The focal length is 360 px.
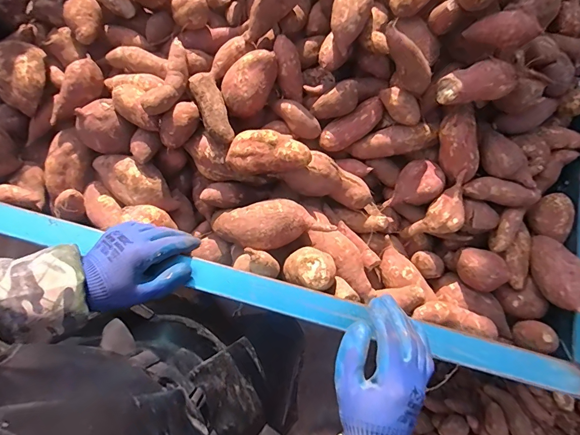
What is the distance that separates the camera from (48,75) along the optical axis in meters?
0.636

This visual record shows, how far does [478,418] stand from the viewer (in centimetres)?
118.4

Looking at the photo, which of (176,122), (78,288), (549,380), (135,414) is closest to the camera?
(135,414)

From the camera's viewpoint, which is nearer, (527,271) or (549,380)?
(549,380)

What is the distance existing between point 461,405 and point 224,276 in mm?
1055

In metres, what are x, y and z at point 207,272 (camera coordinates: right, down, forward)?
(-0.110, 0.071, 0.487)

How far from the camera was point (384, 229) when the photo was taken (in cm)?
68.7

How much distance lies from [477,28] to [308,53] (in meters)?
0.276

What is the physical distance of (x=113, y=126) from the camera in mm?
608

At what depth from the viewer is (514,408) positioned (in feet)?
3.600

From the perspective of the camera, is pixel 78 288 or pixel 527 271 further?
pixel 527 271

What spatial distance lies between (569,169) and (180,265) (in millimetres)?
788

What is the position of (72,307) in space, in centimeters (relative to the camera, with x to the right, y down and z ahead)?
(-23.4, 9.6, 39.4)

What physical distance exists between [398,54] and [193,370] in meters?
0.543

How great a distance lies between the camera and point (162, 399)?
0.290m

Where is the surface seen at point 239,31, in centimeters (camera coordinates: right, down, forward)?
(-9.5, -35.1, 65.7)

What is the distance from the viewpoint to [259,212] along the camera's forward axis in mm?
574

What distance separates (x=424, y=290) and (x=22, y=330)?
0.589m

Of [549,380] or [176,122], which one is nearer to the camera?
[549,380]

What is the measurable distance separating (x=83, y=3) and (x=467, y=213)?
80.1 centimetres

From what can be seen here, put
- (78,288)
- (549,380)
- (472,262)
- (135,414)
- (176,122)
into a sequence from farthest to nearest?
1. (472,262)
2. (176,122)
3. (549,380)
4. (78,288)
5. (135,414)

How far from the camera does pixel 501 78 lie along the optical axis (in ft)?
1.854

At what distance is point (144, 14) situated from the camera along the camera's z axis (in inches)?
27.30
